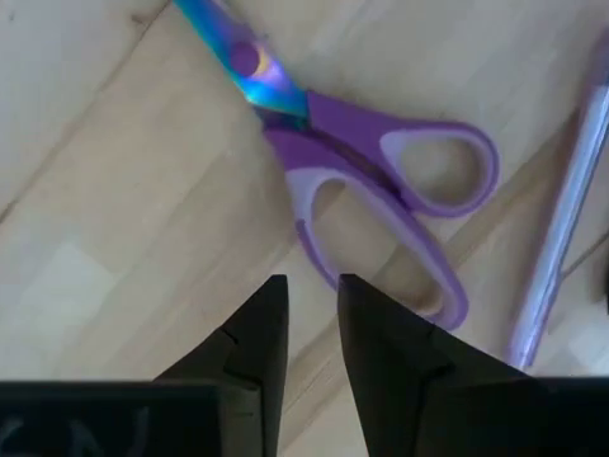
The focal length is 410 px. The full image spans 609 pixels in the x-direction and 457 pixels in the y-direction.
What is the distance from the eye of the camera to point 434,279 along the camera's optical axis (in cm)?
16.3

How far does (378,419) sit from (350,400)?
106 mm

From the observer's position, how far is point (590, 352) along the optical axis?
173 mm

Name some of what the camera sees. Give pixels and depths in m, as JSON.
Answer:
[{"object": "lilac pen", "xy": [582, 191], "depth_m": 0.149}, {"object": "purple-handled scissors", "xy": [387, 191], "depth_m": 0.148}]

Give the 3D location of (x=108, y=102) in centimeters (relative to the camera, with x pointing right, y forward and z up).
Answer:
(-7.0, 14.4, 4.5)

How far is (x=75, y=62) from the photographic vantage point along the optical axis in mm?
140

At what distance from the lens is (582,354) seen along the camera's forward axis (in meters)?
0.17

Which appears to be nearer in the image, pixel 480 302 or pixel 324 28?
pixel 324 28

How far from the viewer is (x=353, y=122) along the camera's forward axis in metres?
0.14

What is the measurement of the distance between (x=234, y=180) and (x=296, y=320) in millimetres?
61

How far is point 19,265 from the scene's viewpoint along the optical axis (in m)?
0.16

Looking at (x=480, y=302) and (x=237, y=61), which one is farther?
(x=480, y=302)

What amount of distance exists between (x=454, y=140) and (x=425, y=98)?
0.060 ft

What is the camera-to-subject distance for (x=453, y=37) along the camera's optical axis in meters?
0.14

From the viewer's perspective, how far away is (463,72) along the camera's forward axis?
0.14m

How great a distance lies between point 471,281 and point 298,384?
82 millimetres

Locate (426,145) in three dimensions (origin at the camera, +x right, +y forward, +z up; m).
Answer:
(0.044, 0.151, 0.030)
